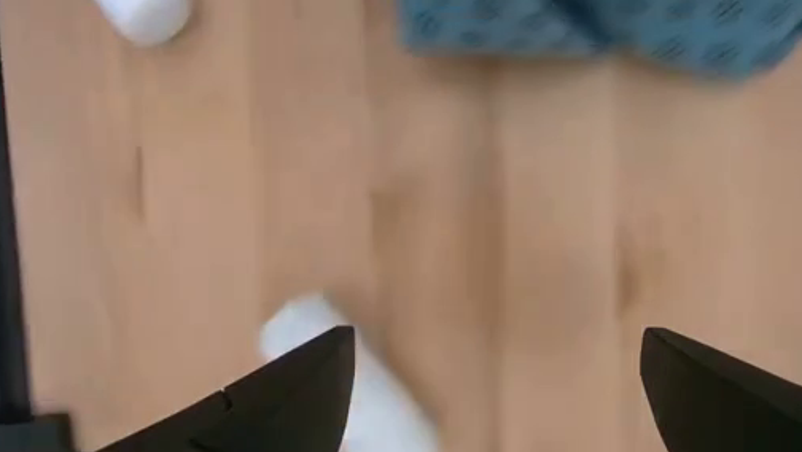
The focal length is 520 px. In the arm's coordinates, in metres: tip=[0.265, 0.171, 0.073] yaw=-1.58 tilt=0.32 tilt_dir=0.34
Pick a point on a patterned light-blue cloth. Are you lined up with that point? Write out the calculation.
Patterned light-blue cloth: at (715, 21)
Spot straight below the gripper: (512, 292)
Error right in the picture ≈ 0.063 m
Error up in the picture ≈ 0.090 m
Picture right, in the arm's axes = (cos(yaw), sin(yaw)) = (cos(-1.58), sin(-1.58)) = (-0.009, -1.000)
Picture up, in the arm's axes = (-sin(yaw), cos(yaw)) = (1.000, -0.009)
Move = error right × picture right + error up × picture up = 0.063 × (-0.009, -1.000) + 0.090 × (1.000, -0.009) = (0.089, -0.064) m
Goal = tip + move = (0.265, 0.171) + (0.089, -0.064) = (0.354, 0.107) m
Length of the move = √(0.089² + (-0.064)²) = 0.110 m
Lined up (within 0.02 m)? 0.110 ≥ 0.02, so no
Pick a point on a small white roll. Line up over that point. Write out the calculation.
Small white roll: at (390, 438)
Spot straight below the gripper: (512, 292)
Error right in the picture ≈ -0.044 m
Error up in the picture ≈ -0.055 m
Picture right, in the arm's axes = (cos(yaw), sin(yaw)) = (cos(-1.58), sin(-1.58)) = (-0.009, -1.000)
Picture up, in the arm's axes = (-sin(yaw), cos(yaw)) = (1.000, -0.009)
Move = error right × picture right + error up × picture up = -0.044 × (-0.009, -1.000) + (-0.055) × (1.000, -0.009) = (-0.055, 0.044) m
Goal = tip + move = (0.265, 0.171) + (-0.055, 0.044) = (0.210, 0.215) m
Length of the move = √((-0.055)² + 0.044²) = 0.070 m
Lined up to begin with (within 0.02 m)? 0.070 ≥ 0.02, so no
